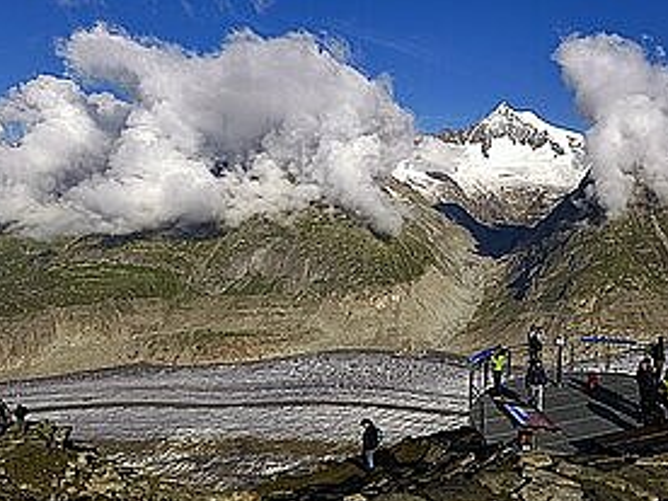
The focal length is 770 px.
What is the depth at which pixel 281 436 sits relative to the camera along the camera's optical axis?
5415 cm

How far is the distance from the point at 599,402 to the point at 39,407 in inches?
2334

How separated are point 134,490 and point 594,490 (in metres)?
13.9

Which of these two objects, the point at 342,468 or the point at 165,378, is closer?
the point at 342,468

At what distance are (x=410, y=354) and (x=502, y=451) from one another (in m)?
62.2

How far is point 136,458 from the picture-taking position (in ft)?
173

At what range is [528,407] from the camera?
72.2 feet

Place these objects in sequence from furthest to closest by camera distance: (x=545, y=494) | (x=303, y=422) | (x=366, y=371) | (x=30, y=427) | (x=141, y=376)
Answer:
(x=141, y=376) > (x=366, y=371) > (x=303, y=422) > (x=30, y=427) > (x=545, y=494)

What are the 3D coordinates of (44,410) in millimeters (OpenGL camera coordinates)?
(-23464, -13467, -69914)

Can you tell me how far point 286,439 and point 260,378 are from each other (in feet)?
65.4

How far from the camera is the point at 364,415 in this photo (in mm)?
56349

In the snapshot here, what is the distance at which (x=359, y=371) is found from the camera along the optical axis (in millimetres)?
69256

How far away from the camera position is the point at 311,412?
193 feet

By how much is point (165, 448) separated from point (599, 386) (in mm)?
37142

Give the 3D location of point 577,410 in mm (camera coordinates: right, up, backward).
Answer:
(7118, -4740, -21577)

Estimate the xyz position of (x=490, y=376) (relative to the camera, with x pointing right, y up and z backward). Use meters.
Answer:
(5.72, -4.65, -27.44)

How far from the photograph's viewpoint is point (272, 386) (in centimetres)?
6927

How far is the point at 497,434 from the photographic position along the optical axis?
1971cm

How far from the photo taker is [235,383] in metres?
72.2

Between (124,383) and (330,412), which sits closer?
(330,412)

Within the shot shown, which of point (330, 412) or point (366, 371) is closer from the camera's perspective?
point (330, 412)

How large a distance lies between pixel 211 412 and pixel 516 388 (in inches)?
1644

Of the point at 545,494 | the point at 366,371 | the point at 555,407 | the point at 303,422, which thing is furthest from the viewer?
the point at 366,371
